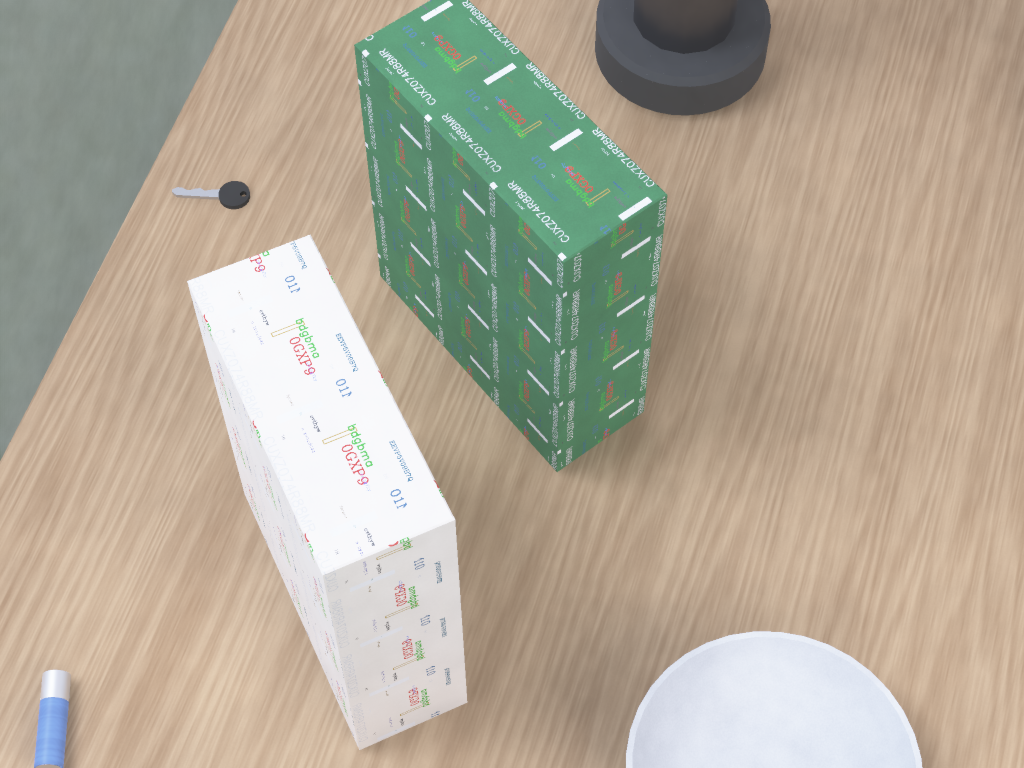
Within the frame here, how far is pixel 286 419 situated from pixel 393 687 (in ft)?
0.54

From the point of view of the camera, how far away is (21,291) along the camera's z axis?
169.7 cm

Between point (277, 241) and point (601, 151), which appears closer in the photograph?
point (601, 151)

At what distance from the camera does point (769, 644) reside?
952mm

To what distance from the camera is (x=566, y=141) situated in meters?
0.90

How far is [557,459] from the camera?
1.03 metres

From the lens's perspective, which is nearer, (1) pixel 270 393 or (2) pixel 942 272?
(1) pixel 270 393

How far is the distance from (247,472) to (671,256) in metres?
0.30

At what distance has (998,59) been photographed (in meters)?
1.19

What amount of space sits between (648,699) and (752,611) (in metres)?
0.09

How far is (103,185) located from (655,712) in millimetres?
1048

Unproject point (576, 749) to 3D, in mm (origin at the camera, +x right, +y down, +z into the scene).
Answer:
(32, 183, 959)

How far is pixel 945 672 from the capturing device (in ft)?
3.21

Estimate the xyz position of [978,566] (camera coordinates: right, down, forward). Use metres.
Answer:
(0.246, 0.096, 1.010)

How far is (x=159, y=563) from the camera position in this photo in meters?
1.01

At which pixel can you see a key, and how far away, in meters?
(223, 194), 1.132 meters

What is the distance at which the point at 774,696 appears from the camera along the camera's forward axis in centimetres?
96.2

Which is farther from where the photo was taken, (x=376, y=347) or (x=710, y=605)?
(x=376, y=347)
